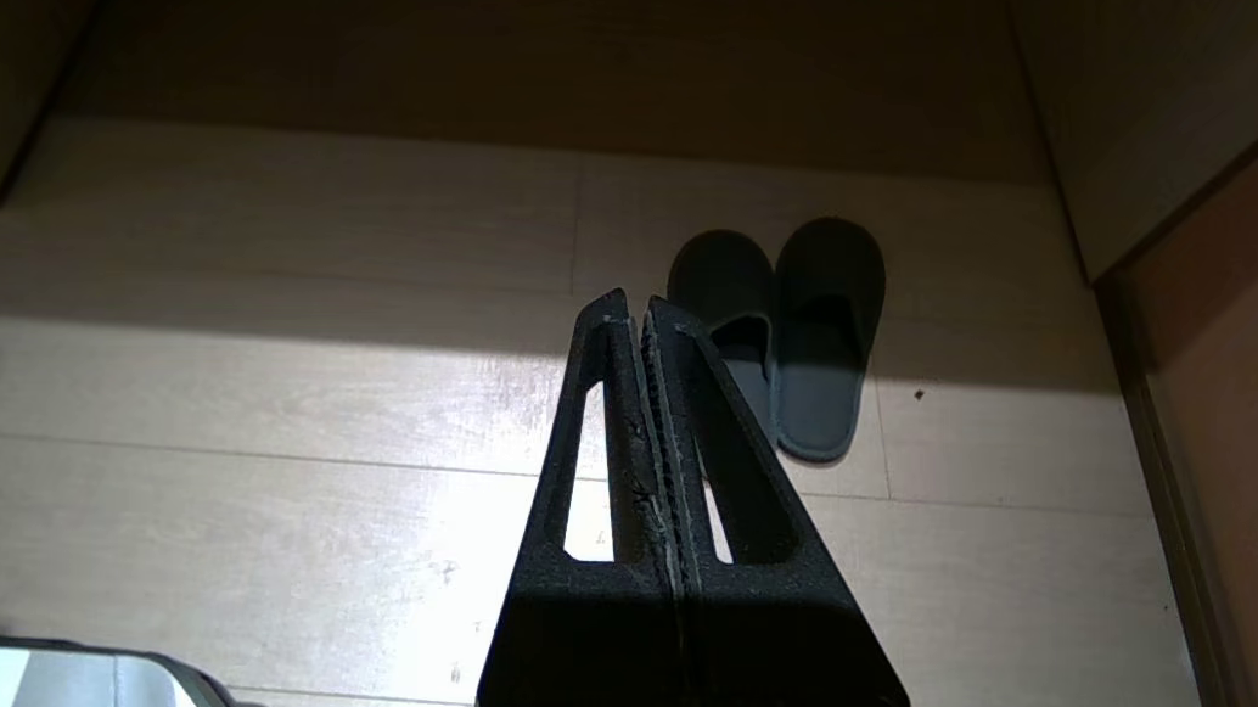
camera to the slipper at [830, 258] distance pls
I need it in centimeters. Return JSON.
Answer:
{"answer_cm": 78.3}
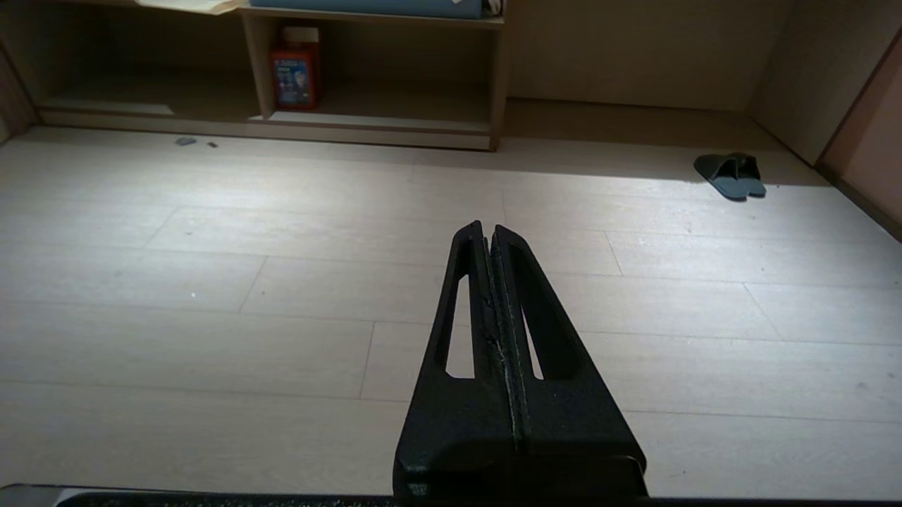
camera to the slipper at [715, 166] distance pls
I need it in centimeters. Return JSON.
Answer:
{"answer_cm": 156.2}
